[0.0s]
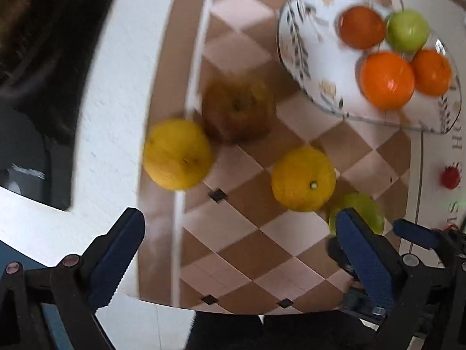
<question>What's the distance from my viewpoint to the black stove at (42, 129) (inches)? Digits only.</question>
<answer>9.1</answer>
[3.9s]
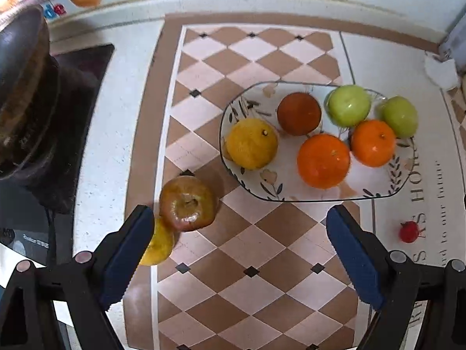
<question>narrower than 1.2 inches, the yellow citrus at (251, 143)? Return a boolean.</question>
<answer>false</answer>
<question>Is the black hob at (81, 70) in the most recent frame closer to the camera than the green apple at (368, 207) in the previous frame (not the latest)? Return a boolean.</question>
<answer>false</answer>
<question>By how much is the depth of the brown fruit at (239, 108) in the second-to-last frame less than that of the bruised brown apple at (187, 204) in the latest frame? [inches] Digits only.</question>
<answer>2.0</answer>
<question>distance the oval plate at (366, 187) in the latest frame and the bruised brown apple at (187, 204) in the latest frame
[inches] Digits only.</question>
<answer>8.8</answer>
